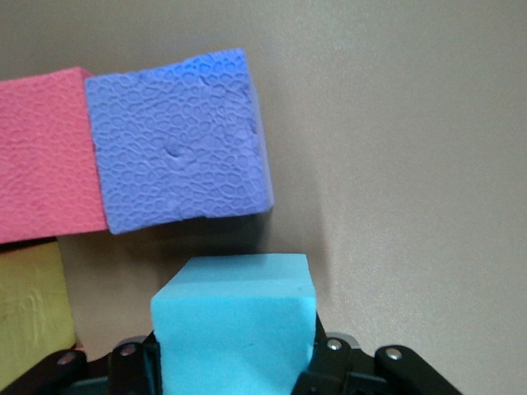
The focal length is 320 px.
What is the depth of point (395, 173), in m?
0.168
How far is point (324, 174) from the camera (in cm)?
17.0
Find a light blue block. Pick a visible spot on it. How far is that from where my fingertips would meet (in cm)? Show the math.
Where the fingertips would meet: at (244, 314), depth ≈ 16.4 cm
Light blue block: at (235, 317), depth ≈ 11.0 cm
Forward = object depth - fingertip depth = 11.0 - 16.4 = -5.4 cm
Right of the fingertips ≈ 0.0 cm
Down from the fingertips ≈ -1.9 cm
Total distance = sqrt(forward^2 + right^2 + down^2) = sqrt((-5.4)^2 + 0.0^2 + (-1.9)^2) = 5.7 cm
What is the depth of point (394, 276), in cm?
17.0
